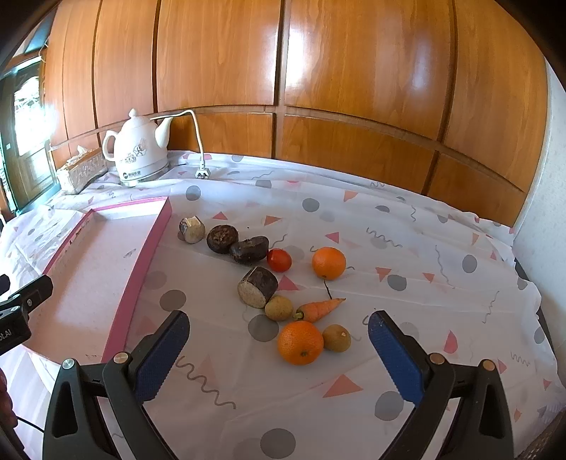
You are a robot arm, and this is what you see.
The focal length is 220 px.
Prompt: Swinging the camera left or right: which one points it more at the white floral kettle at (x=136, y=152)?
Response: left

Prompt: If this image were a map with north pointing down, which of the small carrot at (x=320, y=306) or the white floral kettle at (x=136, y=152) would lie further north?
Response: the small carrot

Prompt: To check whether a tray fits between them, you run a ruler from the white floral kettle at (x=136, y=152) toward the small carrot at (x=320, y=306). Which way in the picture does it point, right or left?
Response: right

